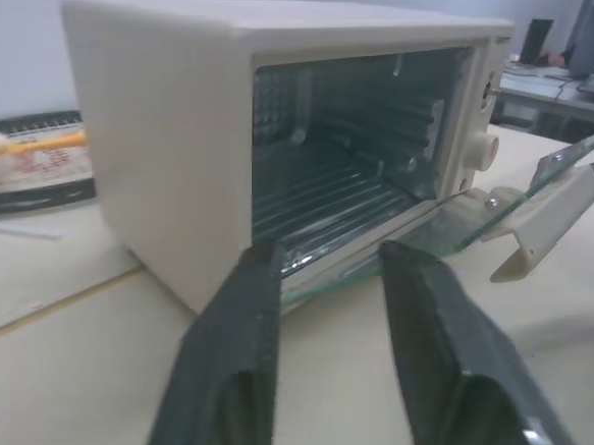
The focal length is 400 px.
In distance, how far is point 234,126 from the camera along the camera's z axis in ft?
0.54

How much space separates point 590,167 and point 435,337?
0.876 ft

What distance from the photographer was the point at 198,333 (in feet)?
0.21

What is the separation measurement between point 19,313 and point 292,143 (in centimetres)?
29.9

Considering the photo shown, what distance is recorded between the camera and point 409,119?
1.155 ft

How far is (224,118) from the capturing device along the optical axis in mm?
162

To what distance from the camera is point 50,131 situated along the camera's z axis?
0.50 m

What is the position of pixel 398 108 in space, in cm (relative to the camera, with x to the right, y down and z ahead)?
(9.1, -10.2, 35.8)

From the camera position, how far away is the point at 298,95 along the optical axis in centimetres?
43.7

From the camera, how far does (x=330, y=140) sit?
17.56 inches

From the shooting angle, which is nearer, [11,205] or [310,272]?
[310,272]

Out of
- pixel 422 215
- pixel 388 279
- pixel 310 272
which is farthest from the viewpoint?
pixel 422 215

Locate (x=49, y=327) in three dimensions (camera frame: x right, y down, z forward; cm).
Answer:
(-16.8, 7.1, 27.1)

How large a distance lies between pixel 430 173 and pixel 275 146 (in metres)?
0.17

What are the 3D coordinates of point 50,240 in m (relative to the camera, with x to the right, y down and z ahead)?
(-0.217, 0.016, 0.354)

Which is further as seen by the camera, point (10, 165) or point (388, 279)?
point (10, 165)

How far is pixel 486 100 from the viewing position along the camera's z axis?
1.056 ft

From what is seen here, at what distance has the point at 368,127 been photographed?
39.7 centimetres

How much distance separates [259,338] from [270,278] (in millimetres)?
16

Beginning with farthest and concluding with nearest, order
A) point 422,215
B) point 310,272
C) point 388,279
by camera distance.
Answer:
1. point 422,215
2. point 310,272
3. point 388,279

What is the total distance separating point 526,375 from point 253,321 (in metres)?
0.04

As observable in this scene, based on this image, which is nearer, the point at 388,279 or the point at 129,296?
the point at 388,279

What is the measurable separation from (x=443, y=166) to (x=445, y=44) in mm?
116
